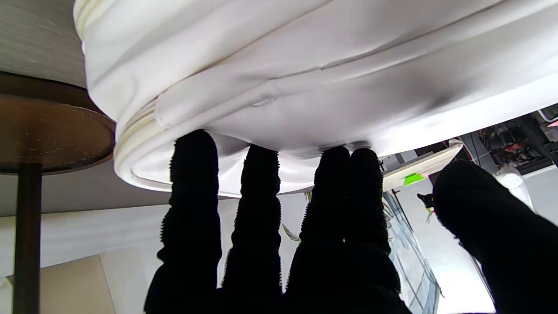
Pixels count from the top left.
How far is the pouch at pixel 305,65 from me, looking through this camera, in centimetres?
8.0 cm
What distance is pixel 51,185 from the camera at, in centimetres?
25.7 cm
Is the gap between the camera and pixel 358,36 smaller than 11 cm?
yes
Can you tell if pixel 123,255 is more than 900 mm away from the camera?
no
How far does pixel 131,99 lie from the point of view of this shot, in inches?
3.6 in
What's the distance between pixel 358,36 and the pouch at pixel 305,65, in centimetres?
1.8 cm
